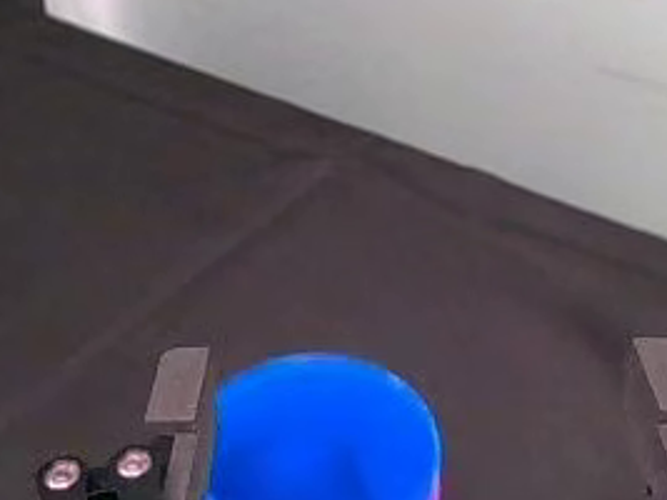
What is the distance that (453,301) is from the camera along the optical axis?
1.457ft

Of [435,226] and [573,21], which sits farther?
[573,21]

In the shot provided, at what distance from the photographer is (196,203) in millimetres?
507

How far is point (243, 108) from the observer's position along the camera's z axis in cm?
59.2

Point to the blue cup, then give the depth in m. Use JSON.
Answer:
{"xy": [316, 448], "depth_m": 0.271}

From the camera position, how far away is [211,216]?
1.635 ft

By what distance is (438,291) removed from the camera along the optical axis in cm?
44.9

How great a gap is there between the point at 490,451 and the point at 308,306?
0.110 metres

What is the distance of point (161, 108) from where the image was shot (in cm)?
59.1

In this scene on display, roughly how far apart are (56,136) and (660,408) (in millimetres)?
455

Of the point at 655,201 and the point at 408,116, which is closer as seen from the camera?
the point at 655,201

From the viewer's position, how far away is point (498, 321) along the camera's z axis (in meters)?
0.433

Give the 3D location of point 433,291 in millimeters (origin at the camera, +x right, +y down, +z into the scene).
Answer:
(46, 18, 449)

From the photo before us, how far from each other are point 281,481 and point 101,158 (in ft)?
1.044

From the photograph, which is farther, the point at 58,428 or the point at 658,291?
the point at 658,291

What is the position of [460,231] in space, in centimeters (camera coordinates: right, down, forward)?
(6.3, -1.0, 48.9)

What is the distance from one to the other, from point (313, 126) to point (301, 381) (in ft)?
1.074

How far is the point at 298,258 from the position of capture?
46.9cm
